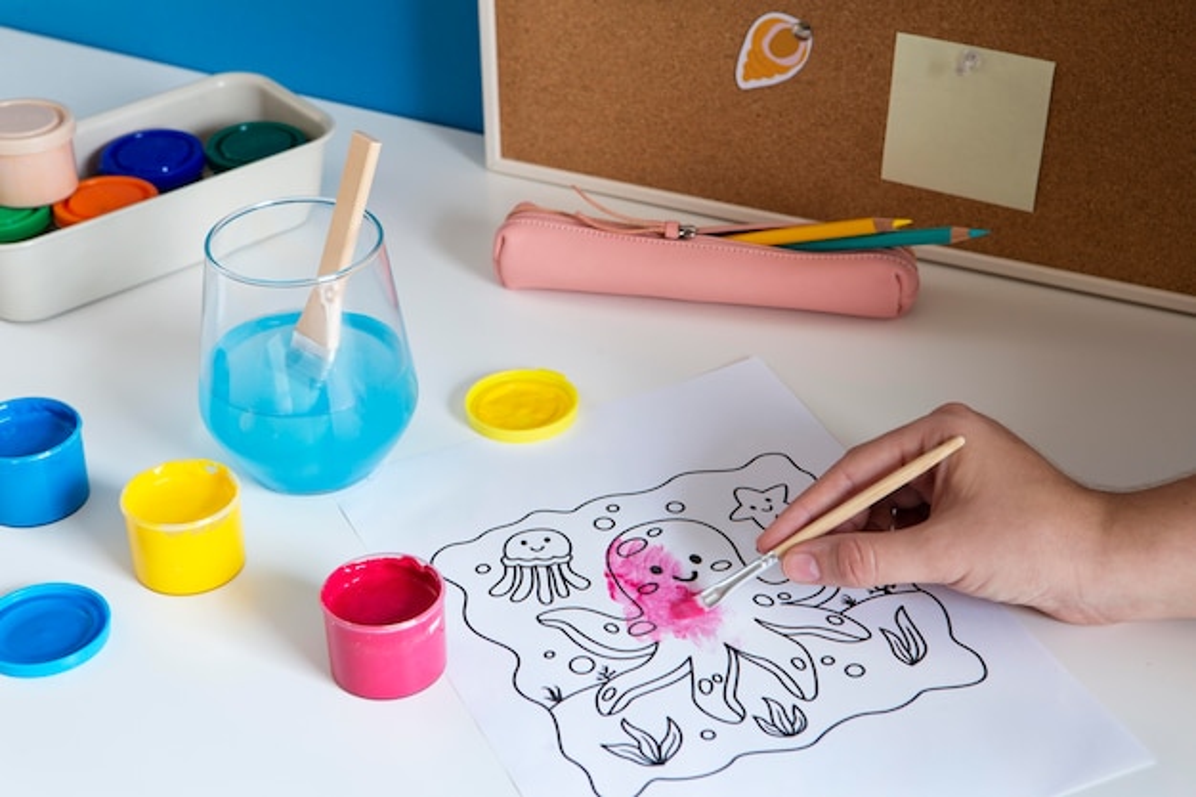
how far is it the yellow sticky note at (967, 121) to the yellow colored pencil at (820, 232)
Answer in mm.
around 87 mm
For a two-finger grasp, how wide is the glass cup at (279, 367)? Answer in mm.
around 88 mm
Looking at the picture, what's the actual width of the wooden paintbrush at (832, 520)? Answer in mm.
around 7 mm
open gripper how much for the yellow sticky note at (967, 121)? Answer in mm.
around 75 mm
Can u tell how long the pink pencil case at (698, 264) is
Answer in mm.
around 197 mm
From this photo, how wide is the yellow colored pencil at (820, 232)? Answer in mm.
around 7 mm
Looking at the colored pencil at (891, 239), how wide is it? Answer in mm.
around 6 mm
